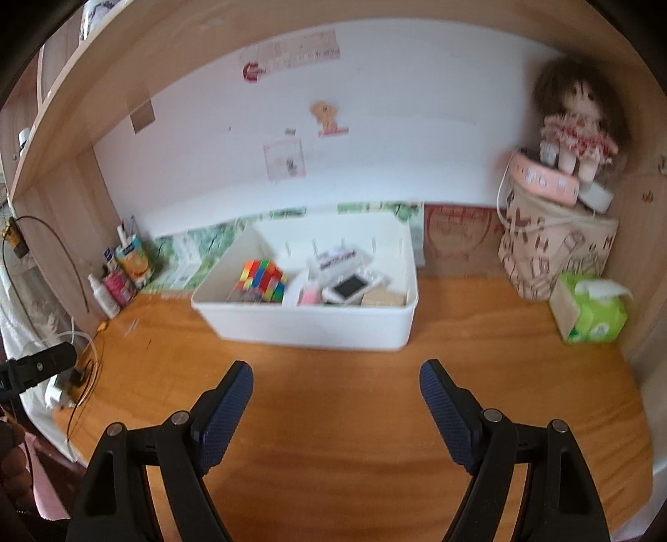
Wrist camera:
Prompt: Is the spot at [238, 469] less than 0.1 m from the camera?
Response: nope

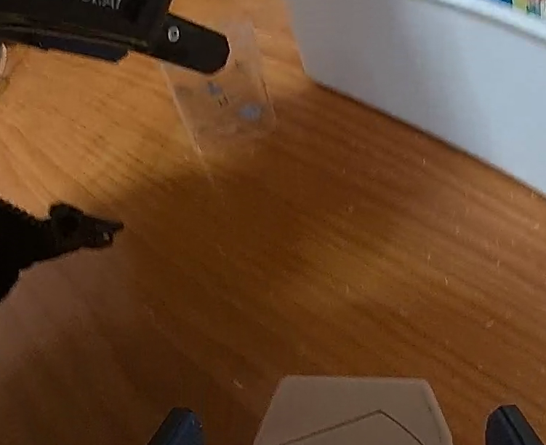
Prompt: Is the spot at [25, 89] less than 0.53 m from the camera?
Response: yep

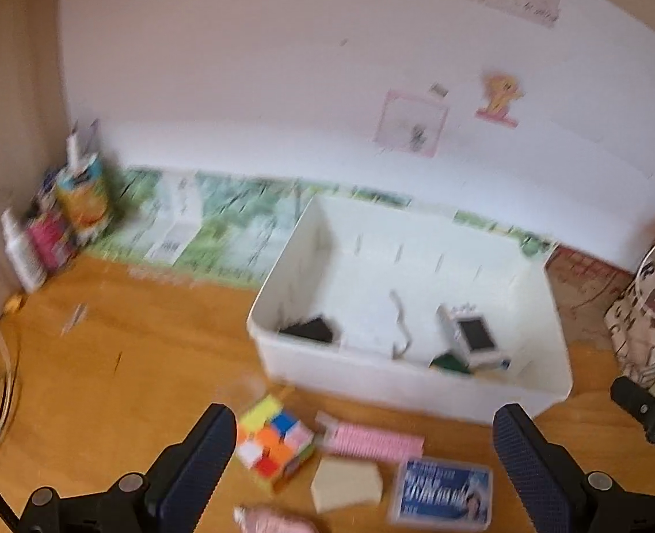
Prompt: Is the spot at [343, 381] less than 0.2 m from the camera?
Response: nope

